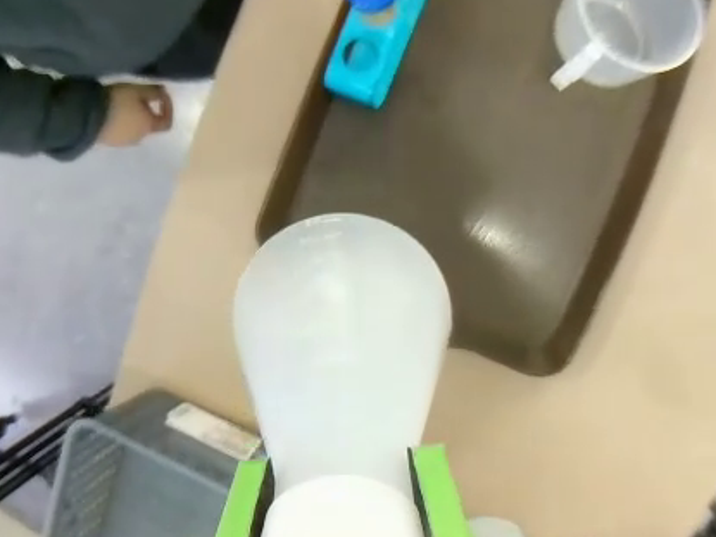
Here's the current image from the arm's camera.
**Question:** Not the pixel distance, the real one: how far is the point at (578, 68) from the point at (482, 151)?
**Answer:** My estimate is 12.4 centimetres.

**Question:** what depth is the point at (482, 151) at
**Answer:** Maybe 51.3 centimetres.

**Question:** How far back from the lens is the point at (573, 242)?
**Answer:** Its depth is about 51.3 centimetres.

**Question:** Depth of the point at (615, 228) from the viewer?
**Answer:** That's 49.4 centimetres.

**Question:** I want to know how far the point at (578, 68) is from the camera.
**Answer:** 41.0 centimetres.

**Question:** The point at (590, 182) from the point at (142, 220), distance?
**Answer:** roughly 126.0 centimetres

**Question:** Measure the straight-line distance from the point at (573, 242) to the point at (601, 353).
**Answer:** Approximately 10.2 centimetres.

